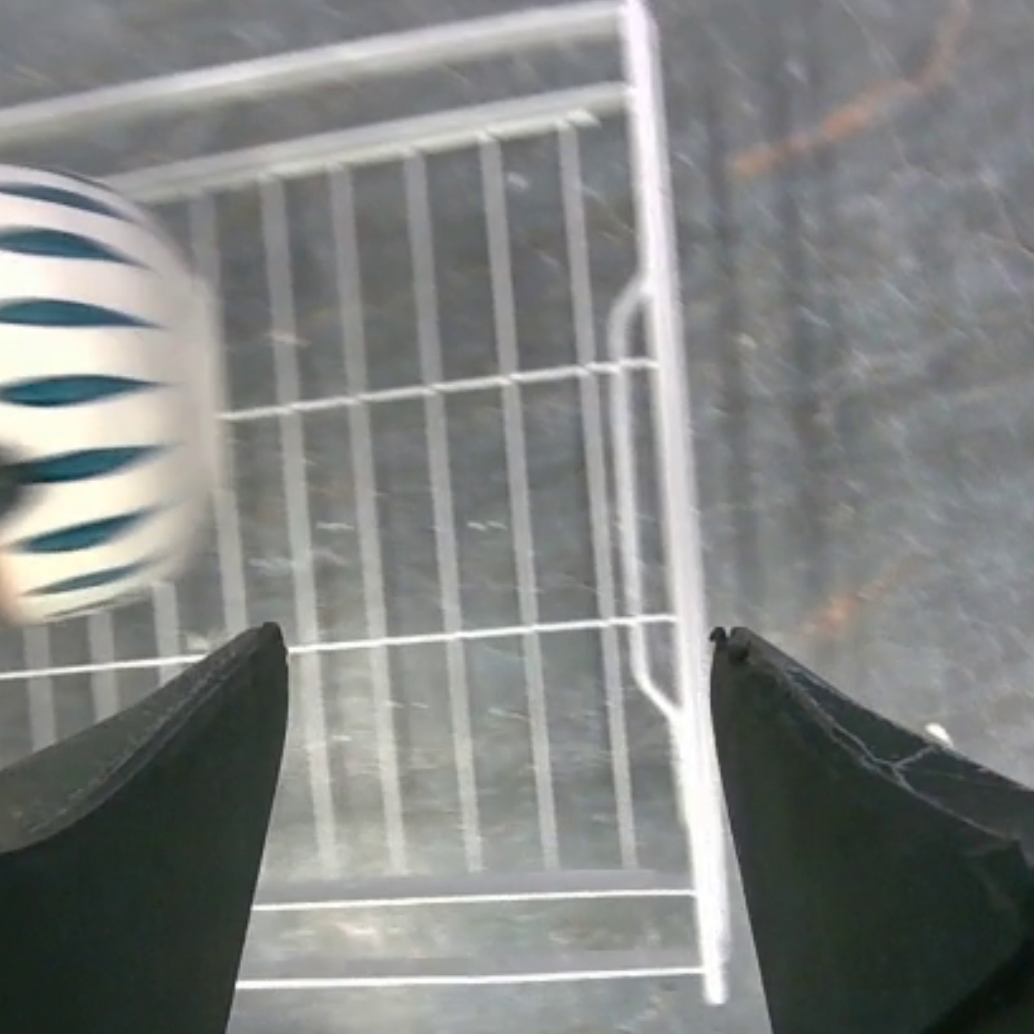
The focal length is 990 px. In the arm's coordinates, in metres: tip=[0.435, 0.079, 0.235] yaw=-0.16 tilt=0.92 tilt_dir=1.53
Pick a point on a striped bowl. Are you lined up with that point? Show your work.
Striped bowl: pixel (66, 324)
Going straight down, the gripper lands at: (595, 604)
Error right in the image: about -0.094 m
Error up in the image: about 0.064 m
Image right, in the arm's axes = (cos(yaw), sin(yaw)) = (cos(-0.16), sin(-0.16)) = (0.987, -0.159)
Image up, in the arm's axes = (-sin(yaw), cos(yaw)) = (0.159, 0.987)
Move = error right * image right + error up * image up = -0.094 * (0.987, -0.159) + 0.064 * (0.159, 0.987) = (-0.083, 0.078) m
Target = tip + move = (0.435, 0.079) + (-0.083, 0.078) = (0.352, 0.157) m
Length of the move = sqrt((-0.083)^2 + 0.078^2) = 0.114 m
Lined up (within 0.02 m)? 0.114 >= 0.02, so no
